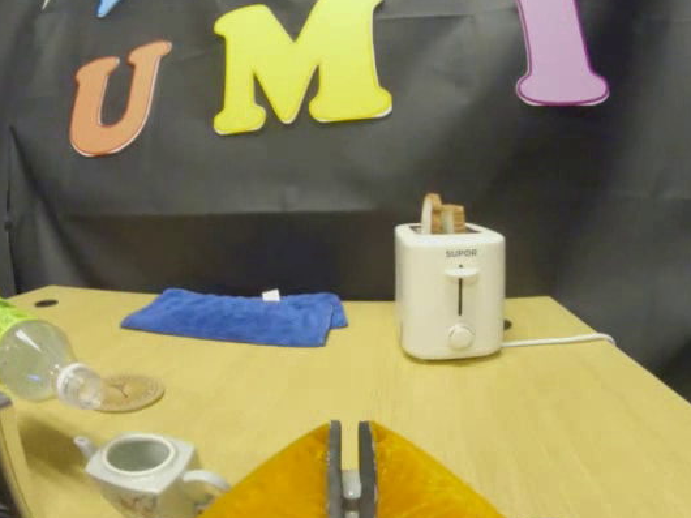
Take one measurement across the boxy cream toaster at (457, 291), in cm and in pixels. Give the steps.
True size ≈ 13.0 cm
Endpoints: (395, 291), (503, 291)
Size in pixels = 503 - 395 = 108 px
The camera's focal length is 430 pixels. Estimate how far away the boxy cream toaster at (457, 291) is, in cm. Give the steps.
Distance = focal length * true size / size in pixels = 430 * 13.0 / 108 = 51.8 cm
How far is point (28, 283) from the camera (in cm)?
107.3
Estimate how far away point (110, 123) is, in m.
0.90
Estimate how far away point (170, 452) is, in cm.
21.9
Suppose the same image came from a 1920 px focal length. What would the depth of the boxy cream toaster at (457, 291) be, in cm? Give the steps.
Distance = focal length * true size / size in pixels = 1920 * 13.0 / 108 = 231.1 cm
